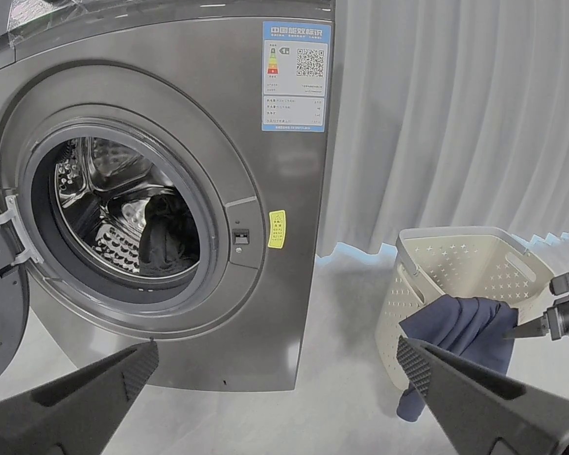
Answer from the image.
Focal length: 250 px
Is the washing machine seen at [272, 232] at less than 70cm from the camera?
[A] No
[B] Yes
[B]
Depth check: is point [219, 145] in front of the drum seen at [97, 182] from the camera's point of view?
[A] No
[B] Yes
[B]
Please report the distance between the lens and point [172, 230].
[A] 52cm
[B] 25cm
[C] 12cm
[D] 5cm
[A]
